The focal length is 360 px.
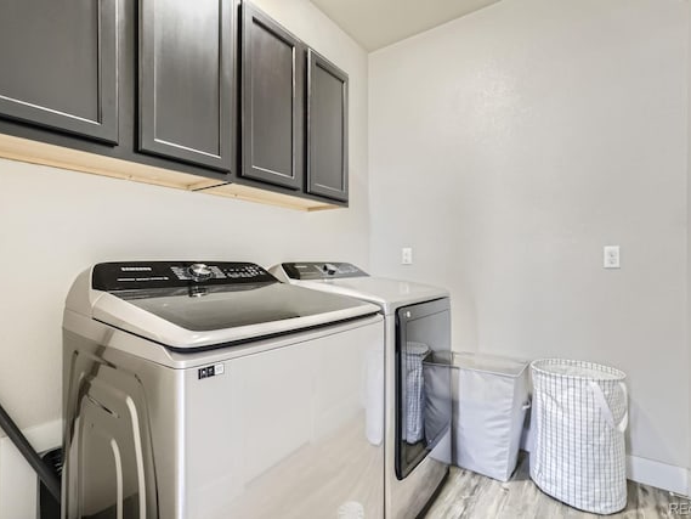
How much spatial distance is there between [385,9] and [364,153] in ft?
3.13

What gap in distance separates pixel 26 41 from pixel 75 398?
0.98m

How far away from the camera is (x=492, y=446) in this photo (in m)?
1.98

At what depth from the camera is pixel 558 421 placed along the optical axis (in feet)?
5.87

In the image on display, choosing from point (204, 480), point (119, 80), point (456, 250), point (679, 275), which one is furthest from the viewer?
point (456, 250)

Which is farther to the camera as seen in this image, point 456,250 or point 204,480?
point 456,250

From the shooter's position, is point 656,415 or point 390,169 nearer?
point 656,415

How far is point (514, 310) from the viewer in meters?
2.25

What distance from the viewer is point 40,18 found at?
92 cm

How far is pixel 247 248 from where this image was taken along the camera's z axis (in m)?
1.93

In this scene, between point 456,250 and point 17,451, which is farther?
point 456,250

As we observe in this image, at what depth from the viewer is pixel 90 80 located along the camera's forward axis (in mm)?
1017

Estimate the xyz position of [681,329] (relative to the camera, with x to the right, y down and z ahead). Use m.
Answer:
(1.73, 0.36, 1.80)

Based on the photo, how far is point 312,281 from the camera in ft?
6.10

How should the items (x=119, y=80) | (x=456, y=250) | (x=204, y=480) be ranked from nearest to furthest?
(x=204, y=480) < (x=119, y=80) < (x=456, y=250)

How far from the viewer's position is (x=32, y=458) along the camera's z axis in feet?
3.72

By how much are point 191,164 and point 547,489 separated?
224 centimetres

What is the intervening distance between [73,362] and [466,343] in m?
2.10

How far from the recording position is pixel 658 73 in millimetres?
1841

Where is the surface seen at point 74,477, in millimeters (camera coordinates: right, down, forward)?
(-803, 646, 1107)

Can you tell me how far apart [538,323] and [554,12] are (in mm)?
1873

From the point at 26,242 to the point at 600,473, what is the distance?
2508 mm

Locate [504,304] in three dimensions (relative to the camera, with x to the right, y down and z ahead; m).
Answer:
(1.02, 0.29, 2.28)
